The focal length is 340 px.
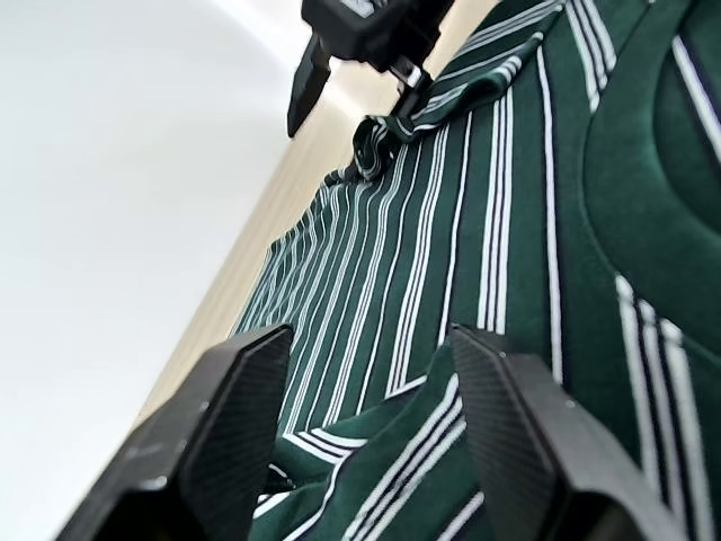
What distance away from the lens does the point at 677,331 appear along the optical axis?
0.287ft

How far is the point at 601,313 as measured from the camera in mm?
105

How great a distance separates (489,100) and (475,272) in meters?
0.119

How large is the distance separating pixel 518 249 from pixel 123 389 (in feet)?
2.135

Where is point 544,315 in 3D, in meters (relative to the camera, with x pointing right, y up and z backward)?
(0.063, -0.009, -0.120)

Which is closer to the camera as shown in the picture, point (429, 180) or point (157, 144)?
point (429, 180)

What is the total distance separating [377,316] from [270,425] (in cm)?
12.8

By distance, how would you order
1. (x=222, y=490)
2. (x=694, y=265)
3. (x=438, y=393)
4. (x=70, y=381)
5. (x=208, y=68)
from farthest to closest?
(x=208, y=68)
(x=70, y=381)
(x=438, y=393)
(x=694, y=265)
(x=222, y=490)

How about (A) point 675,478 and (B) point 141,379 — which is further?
(B) point 141,379

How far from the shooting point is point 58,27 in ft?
1.865

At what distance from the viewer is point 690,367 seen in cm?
8.2

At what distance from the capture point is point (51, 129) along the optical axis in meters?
0.548

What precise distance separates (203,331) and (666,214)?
0.585m

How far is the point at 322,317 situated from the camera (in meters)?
0.271

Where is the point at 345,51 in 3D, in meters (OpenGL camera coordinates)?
(-0.014, 0.160, -0.229)

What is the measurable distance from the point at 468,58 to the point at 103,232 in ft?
2.019

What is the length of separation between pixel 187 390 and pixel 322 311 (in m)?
0.213

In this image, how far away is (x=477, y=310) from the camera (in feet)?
0.481

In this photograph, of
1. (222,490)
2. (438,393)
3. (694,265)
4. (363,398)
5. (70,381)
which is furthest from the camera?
(70,381)

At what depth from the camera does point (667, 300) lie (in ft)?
0.303

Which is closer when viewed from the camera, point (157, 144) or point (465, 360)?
point (465, 360)

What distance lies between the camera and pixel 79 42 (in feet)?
1.922

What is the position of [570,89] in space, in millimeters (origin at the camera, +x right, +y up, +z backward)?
(95, 93, -159)
